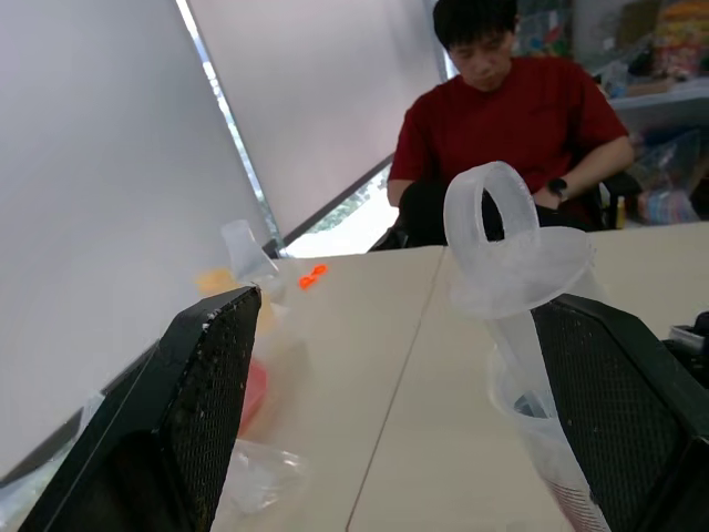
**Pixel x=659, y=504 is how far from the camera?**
63 mm.

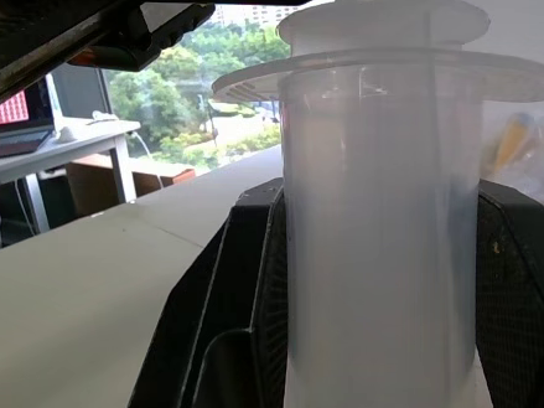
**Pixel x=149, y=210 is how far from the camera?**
668 mm.

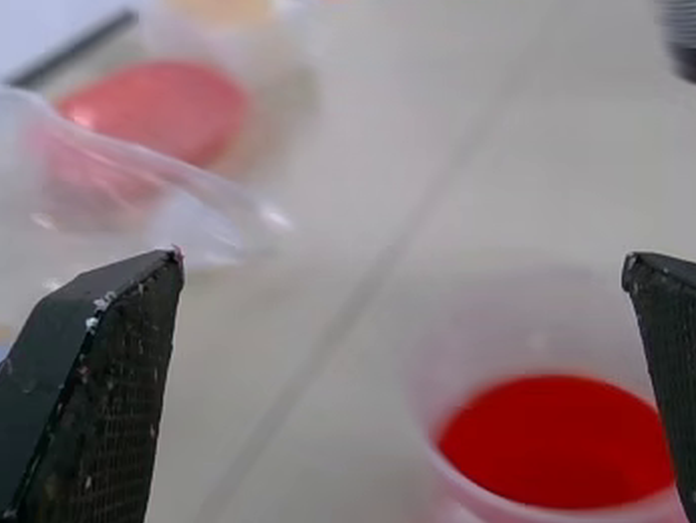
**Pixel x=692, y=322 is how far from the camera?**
89 mm.

